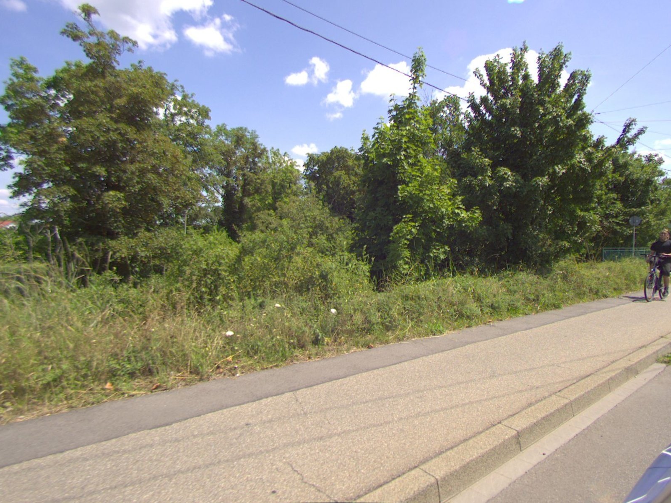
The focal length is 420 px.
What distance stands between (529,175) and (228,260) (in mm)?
8106

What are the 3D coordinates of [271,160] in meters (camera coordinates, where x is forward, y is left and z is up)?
(37.97, 5.80, 8.00)

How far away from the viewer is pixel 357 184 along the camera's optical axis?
30.8ft

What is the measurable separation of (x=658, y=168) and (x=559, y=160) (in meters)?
28.1

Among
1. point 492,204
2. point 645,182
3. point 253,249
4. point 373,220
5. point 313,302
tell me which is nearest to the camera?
point 313,302

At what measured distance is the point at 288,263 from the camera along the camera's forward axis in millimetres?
6610

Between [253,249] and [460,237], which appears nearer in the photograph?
[253,249]

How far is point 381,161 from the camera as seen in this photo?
7666 mm

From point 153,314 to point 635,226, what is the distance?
33.5 meters

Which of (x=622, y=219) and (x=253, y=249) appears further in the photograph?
(x=622, y=219)

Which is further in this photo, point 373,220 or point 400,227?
point 373,220

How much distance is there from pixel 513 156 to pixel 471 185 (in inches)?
70.8

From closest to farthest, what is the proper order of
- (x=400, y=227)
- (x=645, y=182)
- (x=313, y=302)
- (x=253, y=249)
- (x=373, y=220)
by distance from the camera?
(x=313, y=302) < (x=253, y=249) < (x=400, y=227) < (x=373, y=220) < (x=645, y=182)

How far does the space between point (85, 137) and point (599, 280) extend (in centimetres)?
1510

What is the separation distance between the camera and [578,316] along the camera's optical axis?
7.83 meters

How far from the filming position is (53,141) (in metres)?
13.8

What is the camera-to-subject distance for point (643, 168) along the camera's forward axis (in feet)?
96.5

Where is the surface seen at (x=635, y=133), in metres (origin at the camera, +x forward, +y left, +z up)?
(9.45, -6.90, 2.62)

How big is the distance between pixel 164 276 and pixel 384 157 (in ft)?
13.8

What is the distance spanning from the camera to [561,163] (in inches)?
449

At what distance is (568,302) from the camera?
370 inches

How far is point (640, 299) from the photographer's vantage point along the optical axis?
33.8ft

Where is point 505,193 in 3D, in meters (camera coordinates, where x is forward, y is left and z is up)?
(10.48, -4.30, 1.41)
